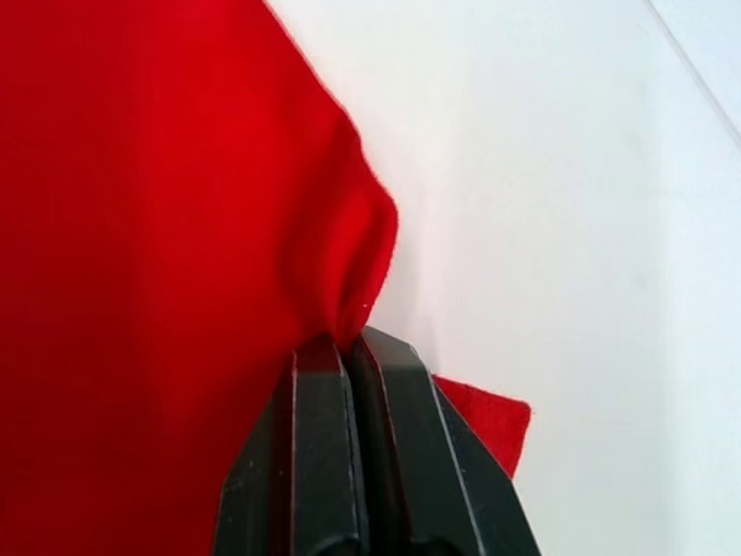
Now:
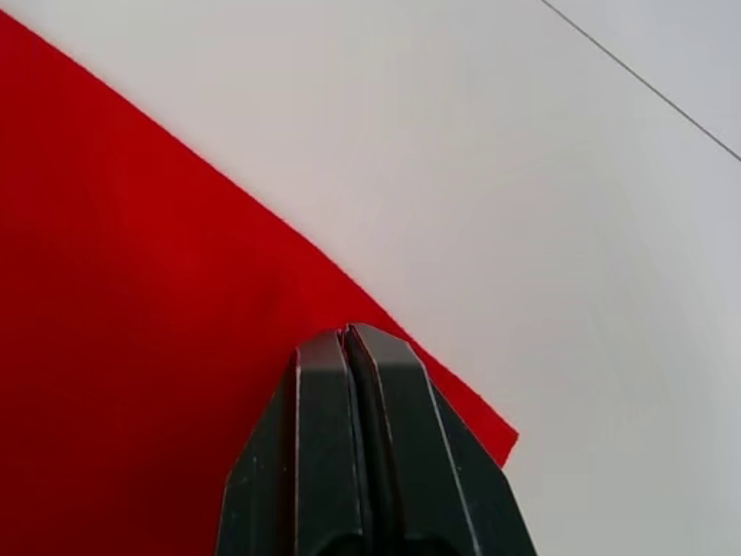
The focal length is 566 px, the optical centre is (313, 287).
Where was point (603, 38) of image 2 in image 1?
out of view
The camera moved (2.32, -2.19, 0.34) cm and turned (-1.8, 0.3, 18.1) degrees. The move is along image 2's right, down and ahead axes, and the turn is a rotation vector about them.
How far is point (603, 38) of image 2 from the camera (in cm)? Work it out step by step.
Match in image 1: out of view, so can't triangulate
Estimated depth: about 17.8 cm
